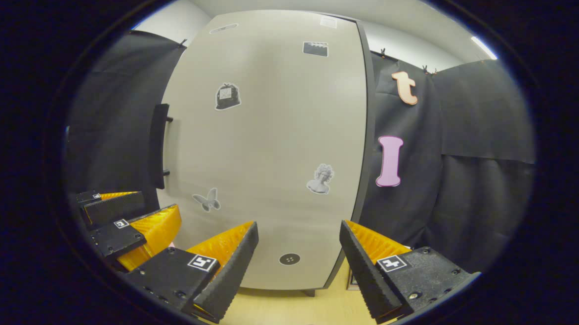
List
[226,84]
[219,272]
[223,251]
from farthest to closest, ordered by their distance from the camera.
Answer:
[226,84]
[223,251]
[219,272]

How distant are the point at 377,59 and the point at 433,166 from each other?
1.021 m

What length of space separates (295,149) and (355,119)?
11.4cm

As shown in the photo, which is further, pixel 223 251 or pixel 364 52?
pixel 364 52

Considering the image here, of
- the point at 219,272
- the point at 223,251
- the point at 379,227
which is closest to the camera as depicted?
the point at 219,272

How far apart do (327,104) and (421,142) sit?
3.259 feet

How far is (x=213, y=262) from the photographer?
0.067 metres

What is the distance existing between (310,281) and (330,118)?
0.399 m

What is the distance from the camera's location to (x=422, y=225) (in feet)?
2.324

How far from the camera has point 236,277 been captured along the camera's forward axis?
0.074 m

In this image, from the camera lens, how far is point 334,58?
0.735 ft

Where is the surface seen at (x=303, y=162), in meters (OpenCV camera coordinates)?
(0.021, 0.001, 0.238)

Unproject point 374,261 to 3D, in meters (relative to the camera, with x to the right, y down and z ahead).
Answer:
(0.052, 0.071, 0.070)

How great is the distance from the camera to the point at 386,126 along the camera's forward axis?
831mm

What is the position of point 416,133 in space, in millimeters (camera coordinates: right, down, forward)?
(843, -222, 803)

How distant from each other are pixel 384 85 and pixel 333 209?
1.113 metres

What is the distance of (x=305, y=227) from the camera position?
251mm

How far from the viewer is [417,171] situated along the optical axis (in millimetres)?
769

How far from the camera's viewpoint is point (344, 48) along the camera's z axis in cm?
22.4

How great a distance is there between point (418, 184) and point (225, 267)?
109.8cm

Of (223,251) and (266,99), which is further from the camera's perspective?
(266,99)

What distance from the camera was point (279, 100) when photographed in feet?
0.742

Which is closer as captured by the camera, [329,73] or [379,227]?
[329,73]
